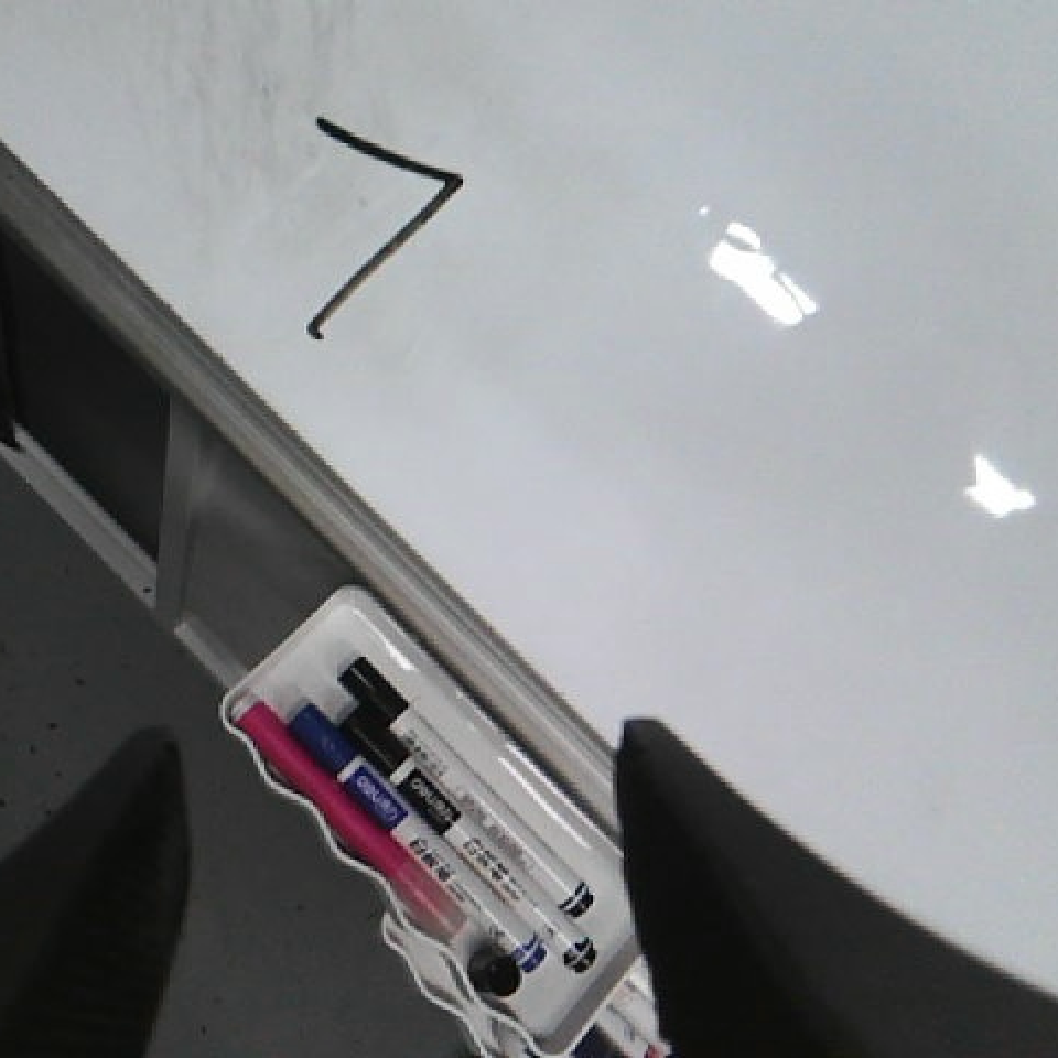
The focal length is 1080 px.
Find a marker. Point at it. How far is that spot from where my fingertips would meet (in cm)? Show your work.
Where the fingertips would meet: at (418, 799), depth ≈ 11.7 cm
Marker: at (327, 743), depth ≈ 45.7 cm
Forward = object depth - fingertip depth = 45.7 - 11.7 = 34.0 cm
Right of the fingertips ≈ -3.7 cm
Down from the fingertips ≈ 6.9 cm
Straight-line distance = √(forward² + right² + down²) = √(34.0² + (-3.7)² + 6.9²) = 34.9 cm
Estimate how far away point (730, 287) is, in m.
0.28
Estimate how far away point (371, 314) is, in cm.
31.8
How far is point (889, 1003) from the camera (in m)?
0.07
